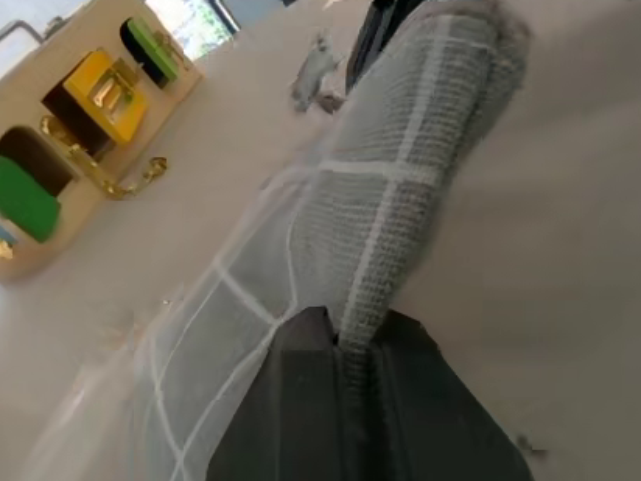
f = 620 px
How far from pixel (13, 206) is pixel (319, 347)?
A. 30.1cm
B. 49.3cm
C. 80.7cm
B. 49.3cm
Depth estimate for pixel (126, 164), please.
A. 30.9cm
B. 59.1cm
B. 59.1cm
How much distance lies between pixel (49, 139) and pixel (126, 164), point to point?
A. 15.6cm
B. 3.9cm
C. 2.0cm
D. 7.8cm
D. 7.8cm
